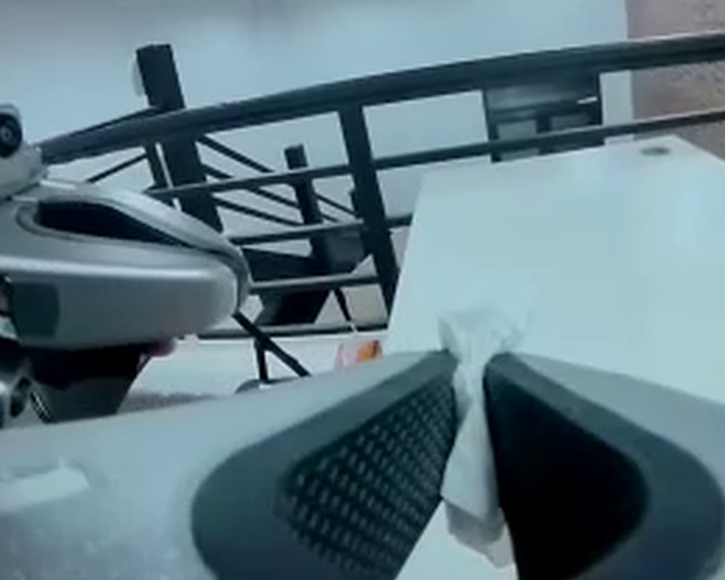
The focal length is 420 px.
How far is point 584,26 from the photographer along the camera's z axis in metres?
4.341

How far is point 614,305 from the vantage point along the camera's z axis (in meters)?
0.418

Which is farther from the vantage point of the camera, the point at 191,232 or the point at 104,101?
the point at 104,101

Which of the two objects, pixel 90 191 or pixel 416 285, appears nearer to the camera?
pixel 90 191

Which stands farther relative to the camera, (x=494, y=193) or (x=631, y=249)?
(x=494, y=193)

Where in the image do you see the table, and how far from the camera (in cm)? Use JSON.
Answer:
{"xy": [695, 260], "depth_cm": 41.8}

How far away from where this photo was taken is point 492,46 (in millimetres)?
4790

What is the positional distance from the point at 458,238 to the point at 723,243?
0.382 metres

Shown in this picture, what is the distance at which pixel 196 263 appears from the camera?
0.563 ft

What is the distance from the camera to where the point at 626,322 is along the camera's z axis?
1.294 feet

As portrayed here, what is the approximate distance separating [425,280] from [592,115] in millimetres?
6296

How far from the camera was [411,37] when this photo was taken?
16.197 ft

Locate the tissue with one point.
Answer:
(478,355)

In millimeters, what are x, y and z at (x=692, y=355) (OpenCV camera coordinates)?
(294, 83, 327)

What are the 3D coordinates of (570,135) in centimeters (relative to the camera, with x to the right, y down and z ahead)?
(53.3, -38.0, 94.0)

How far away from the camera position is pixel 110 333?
0.166m

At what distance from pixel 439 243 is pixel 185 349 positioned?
4.591 ft

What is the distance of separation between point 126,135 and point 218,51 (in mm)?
4120

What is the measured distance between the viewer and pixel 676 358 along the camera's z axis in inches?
13.15
